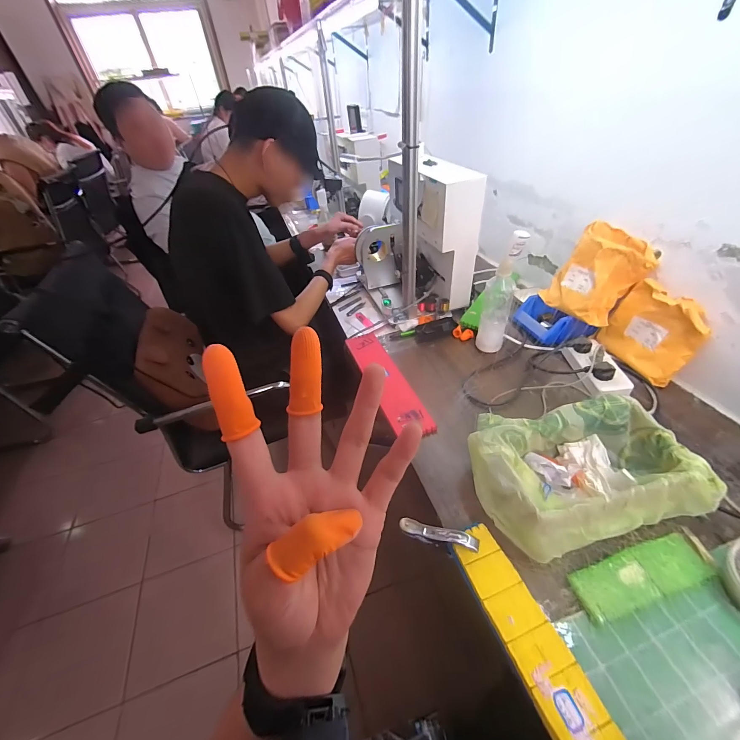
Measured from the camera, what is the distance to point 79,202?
1.97 meters

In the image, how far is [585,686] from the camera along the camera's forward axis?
0.35 meters

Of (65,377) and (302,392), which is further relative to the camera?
(65,377)

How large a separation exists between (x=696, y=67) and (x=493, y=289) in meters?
0.45

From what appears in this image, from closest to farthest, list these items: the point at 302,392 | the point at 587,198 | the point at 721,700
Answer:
the point at 302,392 < the point at 721,700 < the point at 587,198

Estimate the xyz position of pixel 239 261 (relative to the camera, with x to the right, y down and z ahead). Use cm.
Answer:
(-30.6, -25.4, 77.0)

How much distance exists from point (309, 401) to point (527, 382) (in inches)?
24.89

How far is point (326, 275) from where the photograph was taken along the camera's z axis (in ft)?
3.02

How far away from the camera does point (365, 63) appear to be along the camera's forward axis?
1624 millimetres

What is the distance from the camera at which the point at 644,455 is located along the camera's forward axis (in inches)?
19.78

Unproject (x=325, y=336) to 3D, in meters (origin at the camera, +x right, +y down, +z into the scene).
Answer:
(-0.140, -0.105, 1.030)

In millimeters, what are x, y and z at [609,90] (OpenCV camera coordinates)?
(484, -564, 663)

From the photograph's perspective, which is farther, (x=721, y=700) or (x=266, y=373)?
(x=266, y=373)

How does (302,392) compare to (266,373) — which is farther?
(266,373)

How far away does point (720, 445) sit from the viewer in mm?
568

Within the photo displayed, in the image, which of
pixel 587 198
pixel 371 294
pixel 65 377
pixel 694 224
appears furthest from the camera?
pixel 371 294

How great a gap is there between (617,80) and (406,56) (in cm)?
43.4

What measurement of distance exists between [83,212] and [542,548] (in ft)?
9.33

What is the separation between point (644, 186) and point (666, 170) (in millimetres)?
44

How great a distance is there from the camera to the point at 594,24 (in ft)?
2.17

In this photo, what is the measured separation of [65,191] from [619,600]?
2798 millimetres

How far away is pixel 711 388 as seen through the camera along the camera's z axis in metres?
0.62

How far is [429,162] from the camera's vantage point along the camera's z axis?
82.6 cm
